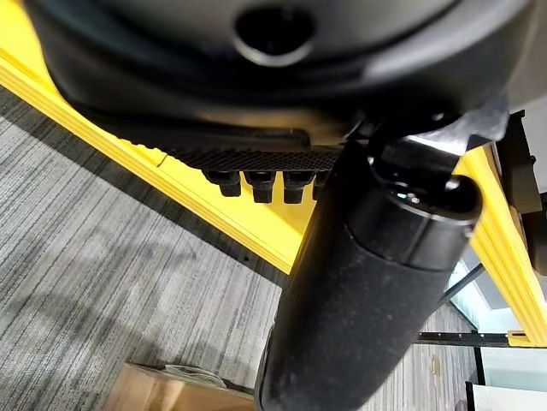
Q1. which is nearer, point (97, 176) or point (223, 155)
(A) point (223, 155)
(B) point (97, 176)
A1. (A)

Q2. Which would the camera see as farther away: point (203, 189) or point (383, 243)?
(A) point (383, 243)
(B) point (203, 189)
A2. (B)

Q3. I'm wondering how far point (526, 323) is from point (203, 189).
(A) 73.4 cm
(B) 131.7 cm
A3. (A)

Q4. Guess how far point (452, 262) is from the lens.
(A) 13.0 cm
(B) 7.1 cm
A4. (B)

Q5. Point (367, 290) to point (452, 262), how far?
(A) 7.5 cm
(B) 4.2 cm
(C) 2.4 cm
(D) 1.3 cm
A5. (C)

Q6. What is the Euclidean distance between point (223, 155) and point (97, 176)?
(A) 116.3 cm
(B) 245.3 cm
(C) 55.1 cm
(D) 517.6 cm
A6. (C)

